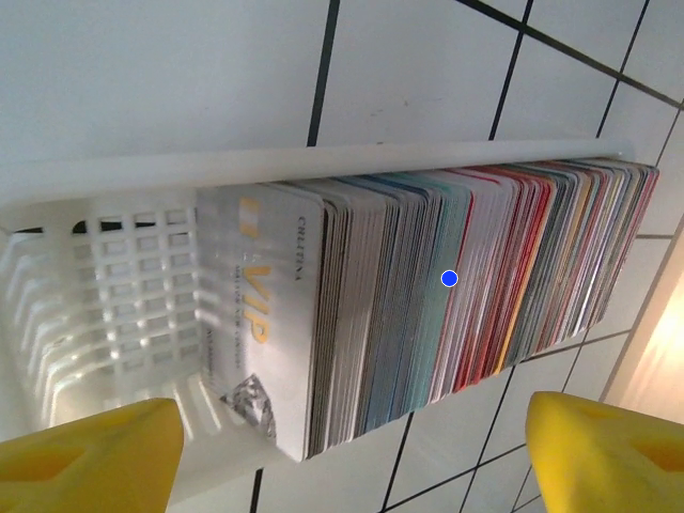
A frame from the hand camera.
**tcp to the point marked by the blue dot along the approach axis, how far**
5.2 cm

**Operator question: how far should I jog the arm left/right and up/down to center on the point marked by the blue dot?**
3.3 cm right, then 0.6 cm up

